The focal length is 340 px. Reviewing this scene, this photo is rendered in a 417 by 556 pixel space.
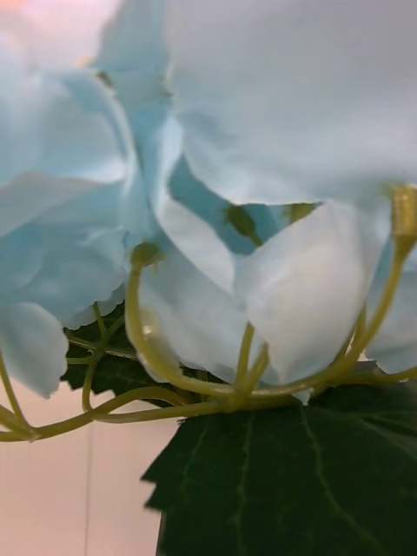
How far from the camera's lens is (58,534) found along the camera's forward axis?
19.1 cm

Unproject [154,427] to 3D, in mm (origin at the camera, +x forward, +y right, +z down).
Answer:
(165, -24, 72)

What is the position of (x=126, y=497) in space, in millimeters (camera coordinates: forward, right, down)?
(175, -40, 113)

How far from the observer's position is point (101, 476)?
178 mm

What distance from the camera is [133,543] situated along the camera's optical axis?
17.8 cm

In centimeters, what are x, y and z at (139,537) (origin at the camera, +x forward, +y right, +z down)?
(17.6, -3.4, 13.5)

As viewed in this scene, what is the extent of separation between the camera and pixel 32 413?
0.603 feet

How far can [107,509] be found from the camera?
7.07 inches

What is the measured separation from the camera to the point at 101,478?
0.583ft

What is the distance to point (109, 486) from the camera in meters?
0.177

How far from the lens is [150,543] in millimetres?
175

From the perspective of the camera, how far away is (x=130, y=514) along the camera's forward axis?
0.577 ft
